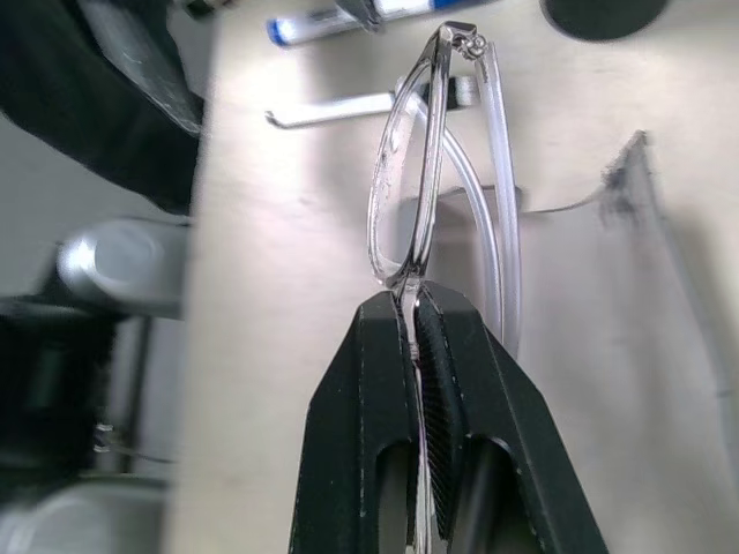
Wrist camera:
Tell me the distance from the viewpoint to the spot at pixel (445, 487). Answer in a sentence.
The spot at pixel (445, 487) is at a depth of 6.4 centimeters.

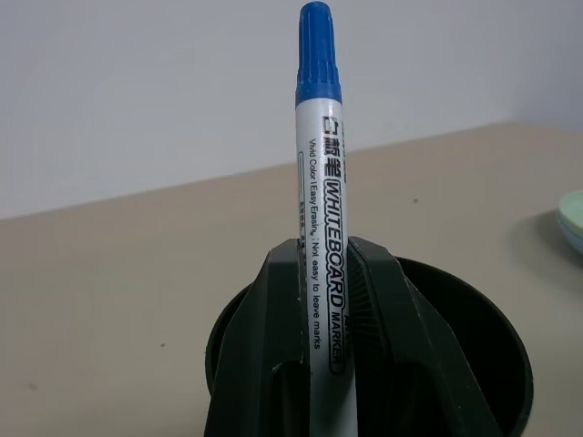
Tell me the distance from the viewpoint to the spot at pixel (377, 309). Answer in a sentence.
The spot at pixel (377, 309) is at a depth of 6.5 centimeters.

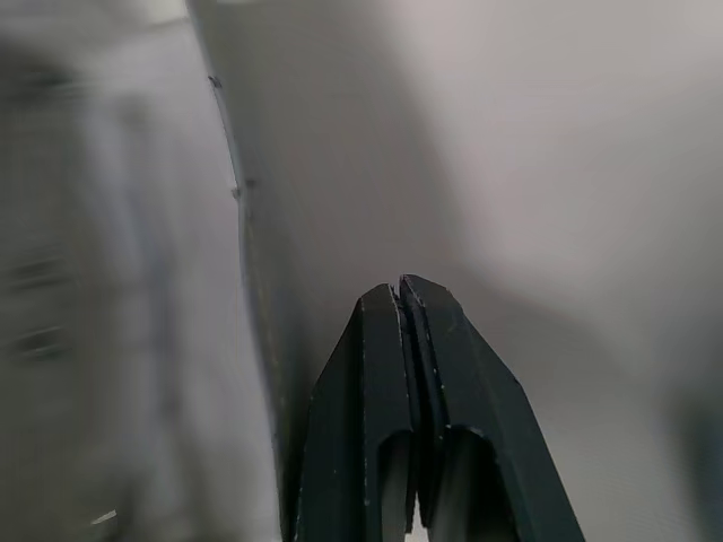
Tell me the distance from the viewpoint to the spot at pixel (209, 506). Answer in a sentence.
The spot at pixel (209, 506) is at a depth of 8.5 centimeters.

